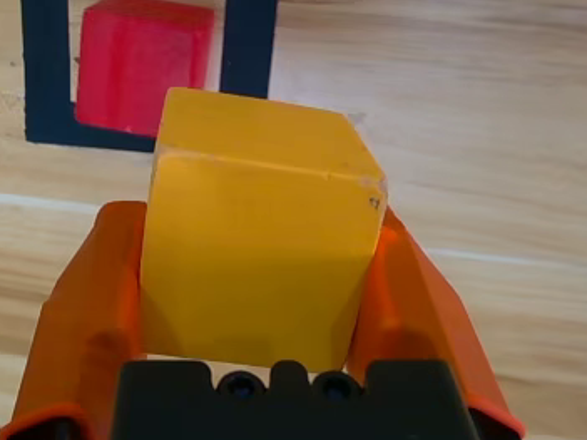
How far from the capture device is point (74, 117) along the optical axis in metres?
0.265

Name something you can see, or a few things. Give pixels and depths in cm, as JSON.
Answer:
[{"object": "tape square", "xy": [39, 19], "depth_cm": 24.7}, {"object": "yellow cube", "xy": [256, 226], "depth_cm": 11.8}]

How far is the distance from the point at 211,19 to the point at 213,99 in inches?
4.16

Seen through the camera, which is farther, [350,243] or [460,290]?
[460,290]

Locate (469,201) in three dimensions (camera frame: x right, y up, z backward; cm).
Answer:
(7.0, 0.8, -27.6)

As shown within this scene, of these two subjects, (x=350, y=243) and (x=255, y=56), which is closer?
(x=350, y=243)

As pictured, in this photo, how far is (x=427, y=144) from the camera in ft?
0.872

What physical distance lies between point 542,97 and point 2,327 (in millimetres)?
266

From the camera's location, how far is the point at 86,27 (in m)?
0.208

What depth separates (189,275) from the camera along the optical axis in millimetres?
121

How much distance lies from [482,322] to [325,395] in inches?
9.20

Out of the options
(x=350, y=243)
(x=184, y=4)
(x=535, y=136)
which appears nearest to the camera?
(x=350, y=243)

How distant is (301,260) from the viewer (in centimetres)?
12.2

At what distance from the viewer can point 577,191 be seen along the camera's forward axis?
273 mm

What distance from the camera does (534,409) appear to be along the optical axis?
1.060 feet

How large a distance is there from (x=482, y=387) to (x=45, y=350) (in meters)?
0.065

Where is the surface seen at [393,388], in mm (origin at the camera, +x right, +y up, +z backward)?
(12, -21, -83)

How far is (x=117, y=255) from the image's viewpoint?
121 millimetres
